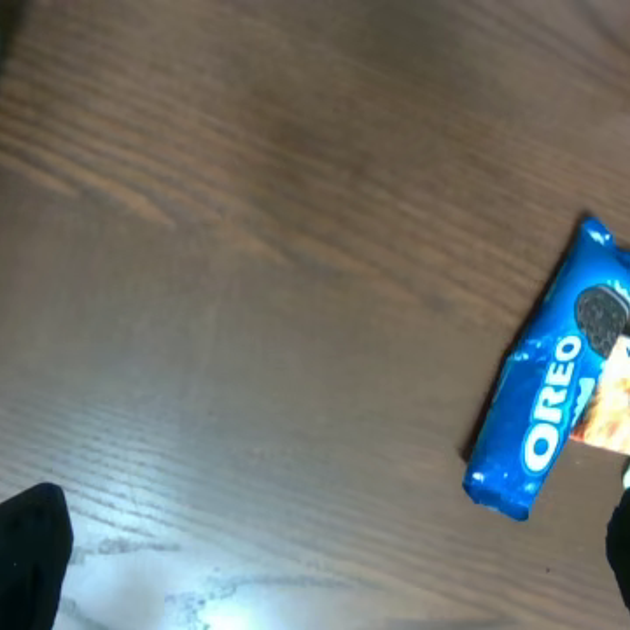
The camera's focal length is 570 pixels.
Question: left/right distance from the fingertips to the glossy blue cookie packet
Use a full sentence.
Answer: The left-right offset of the glossy blue cookie packet with respect to the end effector is 13.5 cm to the right.

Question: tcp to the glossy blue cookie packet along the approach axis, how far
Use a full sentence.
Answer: Counting only the direction the gripper points, the glossy blue cookie packet is ahead of the jaw tips by 23.3 cm.

